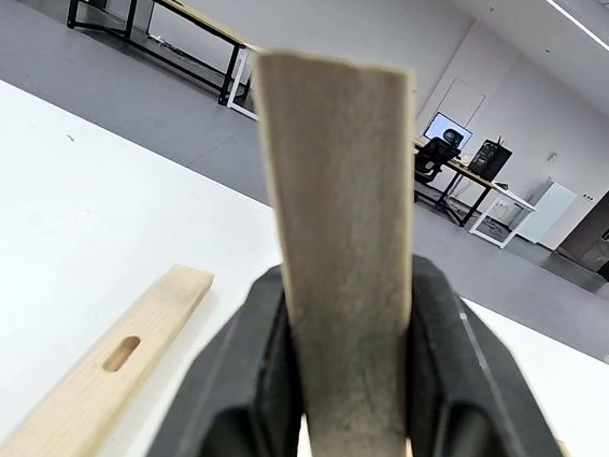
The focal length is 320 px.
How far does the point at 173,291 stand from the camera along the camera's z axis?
29.5 cm

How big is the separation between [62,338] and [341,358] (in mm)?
251

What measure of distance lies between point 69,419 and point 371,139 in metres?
0.23

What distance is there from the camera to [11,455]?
0.16m

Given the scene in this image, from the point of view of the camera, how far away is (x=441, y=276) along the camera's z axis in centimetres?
6.9

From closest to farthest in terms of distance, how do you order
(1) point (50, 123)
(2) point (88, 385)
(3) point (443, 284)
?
(3) point (443, 284)
(2) point (88, 385)
(1) point (50, 123)

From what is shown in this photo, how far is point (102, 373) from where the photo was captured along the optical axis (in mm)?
215

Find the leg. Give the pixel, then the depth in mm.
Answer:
[338, 243], 59 mm

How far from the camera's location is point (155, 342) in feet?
0.81

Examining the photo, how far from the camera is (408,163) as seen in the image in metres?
0.06

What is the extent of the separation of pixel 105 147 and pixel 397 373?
0.52 metres

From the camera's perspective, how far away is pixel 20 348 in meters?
0.22

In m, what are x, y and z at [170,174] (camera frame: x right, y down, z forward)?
(-0.191, -0.076, 0.491)

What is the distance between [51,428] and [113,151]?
38.7 cm

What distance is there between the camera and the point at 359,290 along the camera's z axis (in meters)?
0.06

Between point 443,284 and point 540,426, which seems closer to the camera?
point 540,426

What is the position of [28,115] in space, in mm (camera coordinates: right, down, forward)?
(-351, -143, 455)

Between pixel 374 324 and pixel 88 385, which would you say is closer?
pixel 374 324
